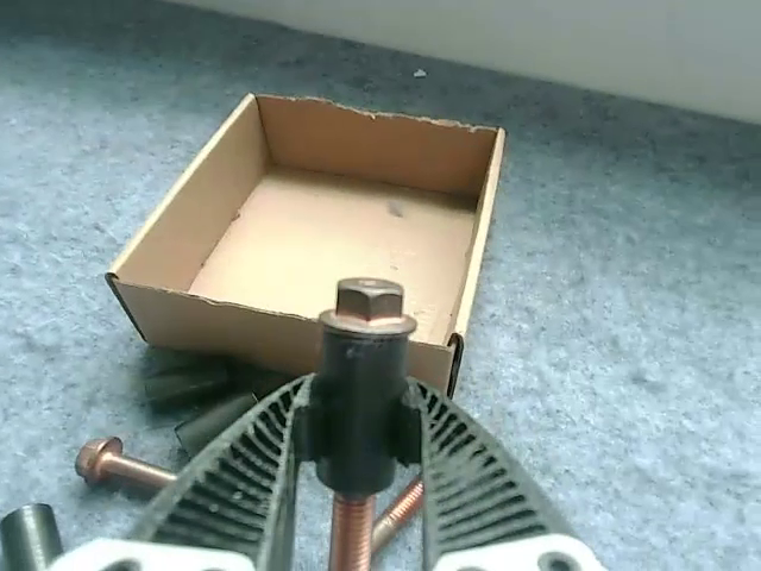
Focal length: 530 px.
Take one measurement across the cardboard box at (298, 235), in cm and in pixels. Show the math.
Physical size ~ 14.9 cm
Edges: (154, 212), (479, 265)
Size in pixels = sqrt((479 - 154)**2 + (265 - 212)**2) = 329 px
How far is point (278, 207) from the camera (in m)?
0.32
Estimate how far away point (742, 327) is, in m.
0.27
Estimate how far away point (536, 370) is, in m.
0.26
